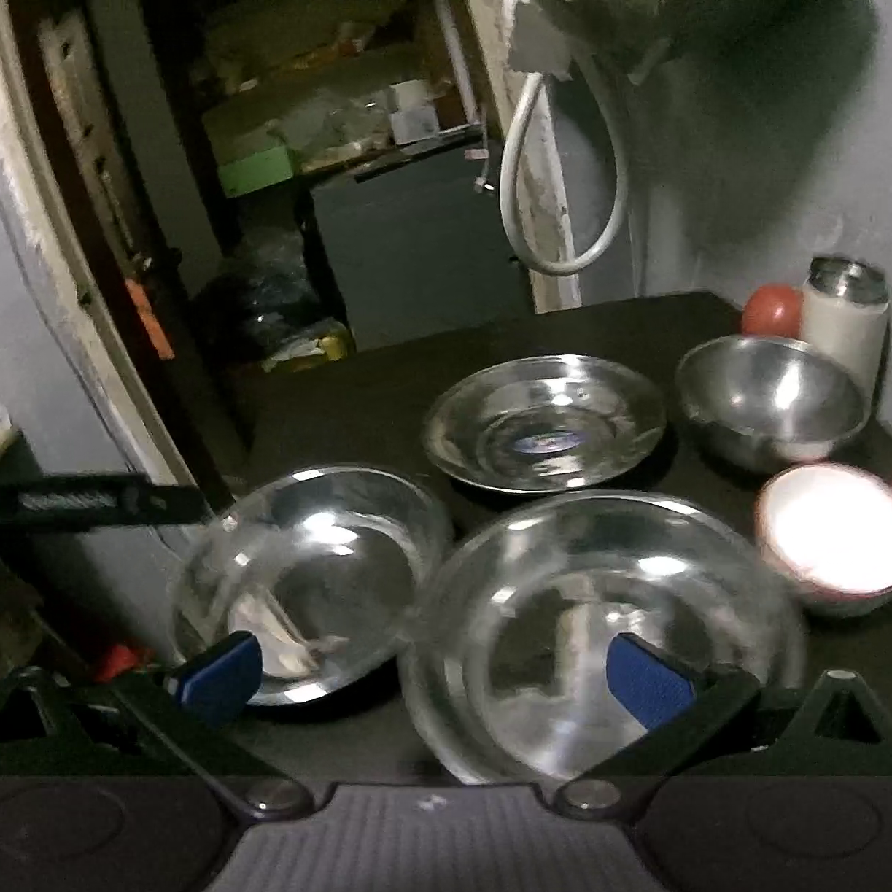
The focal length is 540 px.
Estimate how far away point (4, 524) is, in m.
0.15
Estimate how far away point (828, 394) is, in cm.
27.3
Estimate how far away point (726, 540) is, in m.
0.22
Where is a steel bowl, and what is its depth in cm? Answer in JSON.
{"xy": [546, 423], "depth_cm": 37.8}
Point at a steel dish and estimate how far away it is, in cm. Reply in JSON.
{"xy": [502, 666], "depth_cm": 23.0}
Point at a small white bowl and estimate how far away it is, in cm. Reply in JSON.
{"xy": [834, 531], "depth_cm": 20.9}
